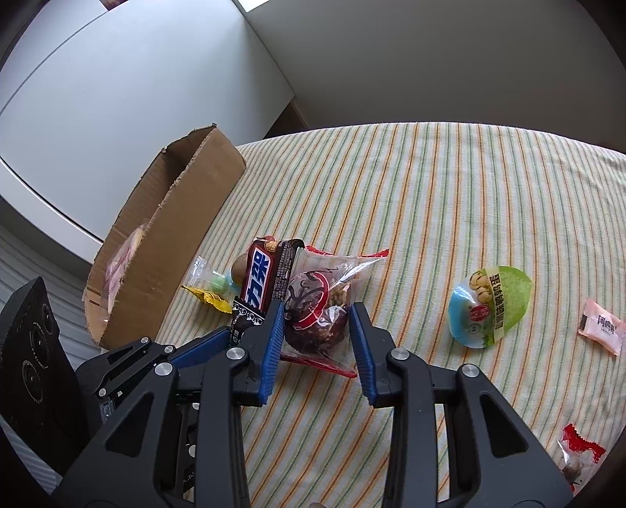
Which is closer: the striped tablecloth at 450,203, the dark pastry at 319,313?
Answer: the dark pastry
Going by depth from the camera, is the brown chocolate bar at 260,279 the nearer one relative to the point at 268,151? True or false?
Answer: true
Tell me the distance from the viewpoint to the point at 502,323.
Answer: approximately 8.5 cm
Say whether the point at 215,312 is located less than 30 cm from the camera that shot this. True or false?
Answer: true
What distance separates the point at 360,156 from the camera?
Answer: approximately 18.8 cm
What's the range from the camera to the point at 310,293?
Answer: approximately 11.4 cm
Need depth of the point at 360,81 from the camera.
Answer: approximately 51.2 cm
